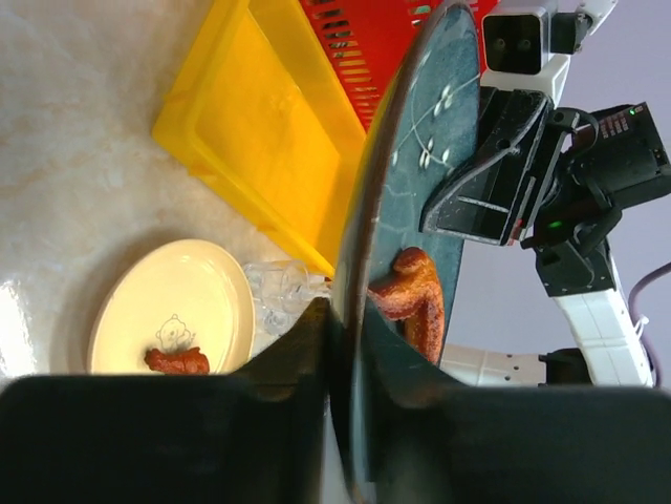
Under 0.2 metres from the camera, the point at [647, 383]?
No
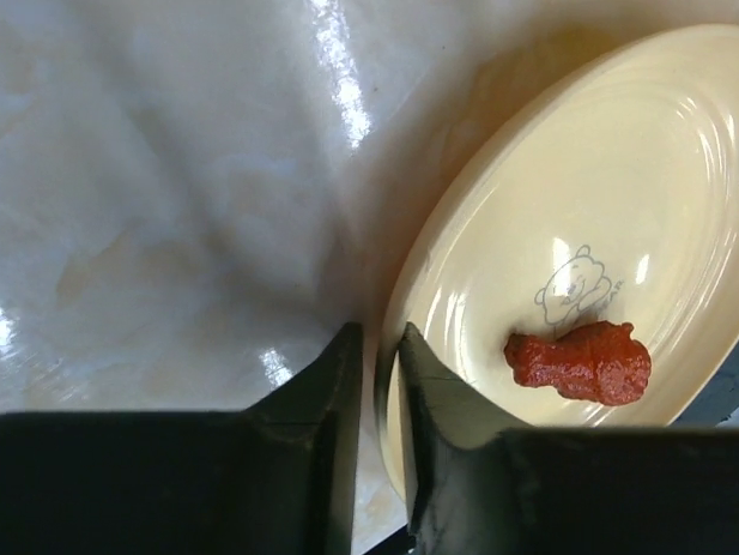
Under 0.06 metres from the camera, the point at [452, 115]?
No
